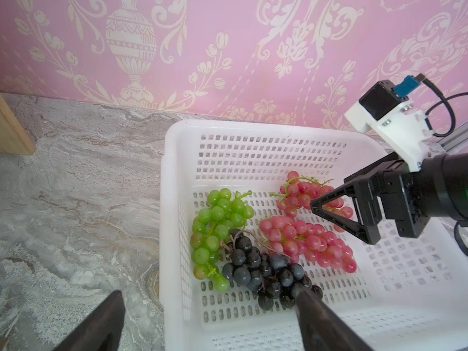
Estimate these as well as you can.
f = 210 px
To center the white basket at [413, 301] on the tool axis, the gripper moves 26.6 cm to the right and 16.7 cm down.
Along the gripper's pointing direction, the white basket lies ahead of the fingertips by 11.3 cm.
